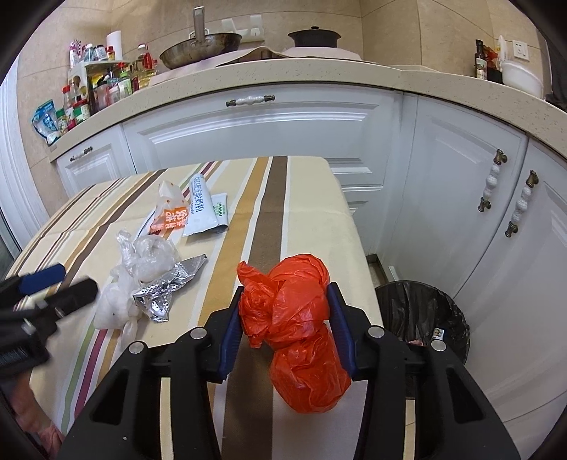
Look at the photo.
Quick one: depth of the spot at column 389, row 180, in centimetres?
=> 62.5 cm
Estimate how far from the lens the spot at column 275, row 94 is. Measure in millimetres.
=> 449 mm
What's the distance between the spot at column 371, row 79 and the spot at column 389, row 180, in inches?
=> 12.8 in
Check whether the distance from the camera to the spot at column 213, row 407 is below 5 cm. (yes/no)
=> no
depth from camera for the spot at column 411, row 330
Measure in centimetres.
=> 40.4 cm
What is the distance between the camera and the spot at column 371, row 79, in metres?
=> 0.411 m
